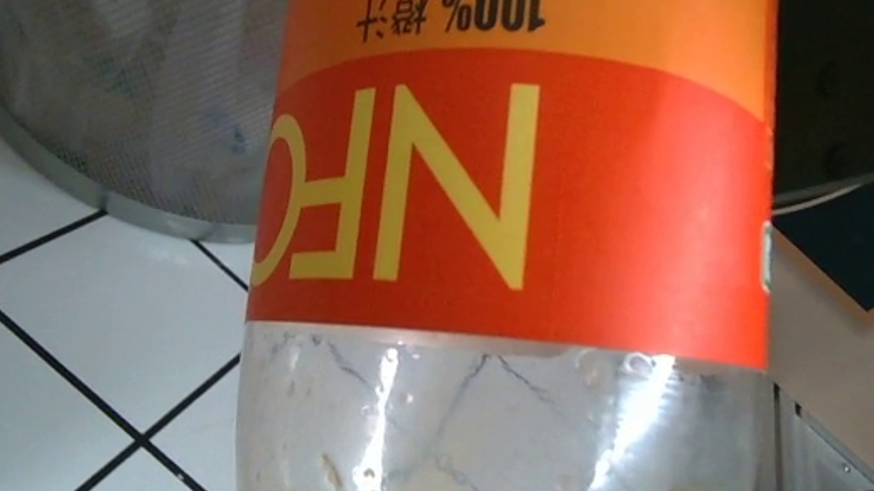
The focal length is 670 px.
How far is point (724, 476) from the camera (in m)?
0.06
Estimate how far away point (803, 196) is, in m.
0.13
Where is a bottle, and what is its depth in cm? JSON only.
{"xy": [505, 392], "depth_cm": 5.6}
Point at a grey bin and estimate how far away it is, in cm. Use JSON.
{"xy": [129, 14], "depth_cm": 26.1}
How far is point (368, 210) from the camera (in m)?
0.06
